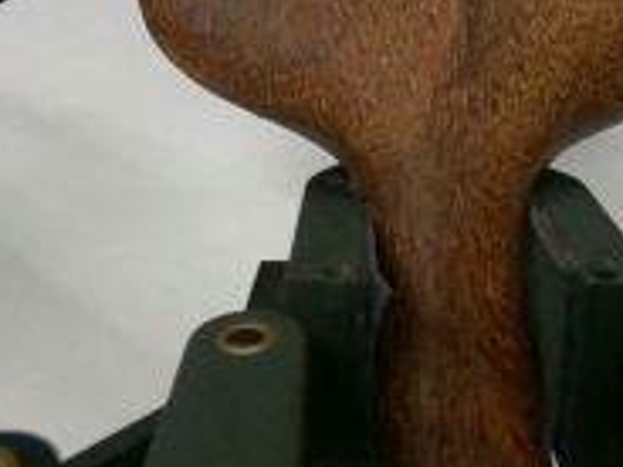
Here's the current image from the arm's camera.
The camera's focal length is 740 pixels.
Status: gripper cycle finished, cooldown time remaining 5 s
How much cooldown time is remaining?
5 s
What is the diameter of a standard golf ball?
About 43 mm
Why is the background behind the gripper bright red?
It isn't red; it's whitish grey.
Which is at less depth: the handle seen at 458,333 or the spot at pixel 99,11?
The handle seen at 458,333
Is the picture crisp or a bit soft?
A bit soft and blurry
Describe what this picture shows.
A brown wooden object with a narrow neck and a wider end sits between the dark jaws of a gripper, against a pale background.
